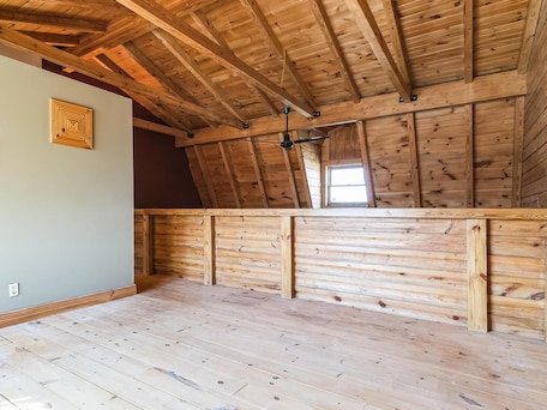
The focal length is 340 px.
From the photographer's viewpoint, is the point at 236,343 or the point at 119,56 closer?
the point at 236,343

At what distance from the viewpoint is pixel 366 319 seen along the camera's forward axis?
3.29 meters

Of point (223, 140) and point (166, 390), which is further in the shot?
point (223, 140)

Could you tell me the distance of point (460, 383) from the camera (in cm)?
214

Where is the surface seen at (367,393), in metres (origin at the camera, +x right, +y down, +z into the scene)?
(0.51, 1.05, 1.93)

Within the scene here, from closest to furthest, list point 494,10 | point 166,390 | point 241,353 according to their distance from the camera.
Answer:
point 166,390 < point 241,353 < point 494,10

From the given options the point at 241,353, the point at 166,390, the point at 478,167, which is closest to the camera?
the point at 166,390

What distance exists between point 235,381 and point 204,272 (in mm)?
2779

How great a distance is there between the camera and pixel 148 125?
655 cm

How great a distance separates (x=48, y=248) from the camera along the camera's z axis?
9.89 ft

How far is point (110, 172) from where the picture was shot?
3.66 metres

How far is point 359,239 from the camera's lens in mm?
3690

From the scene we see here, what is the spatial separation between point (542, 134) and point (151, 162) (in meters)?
6.04

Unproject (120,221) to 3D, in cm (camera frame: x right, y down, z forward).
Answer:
(-178, 19, 375)

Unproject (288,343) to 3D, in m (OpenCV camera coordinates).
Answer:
(0.10, 1.07, 2.62)

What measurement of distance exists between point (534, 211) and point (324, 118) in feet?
11.5

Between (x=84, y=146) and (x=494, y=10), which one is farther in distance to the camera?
(x=494, y=10)

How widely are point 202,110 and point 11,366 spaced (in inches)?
195

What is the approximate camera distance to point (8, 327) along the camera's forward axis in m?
2.62

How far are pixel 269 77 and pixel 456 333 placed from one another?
4.22 meters

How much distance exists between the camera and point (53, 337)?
248cm

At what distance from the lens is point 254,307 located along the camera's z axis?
355 cm

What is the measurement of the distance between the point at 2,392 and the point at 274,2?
4.58m
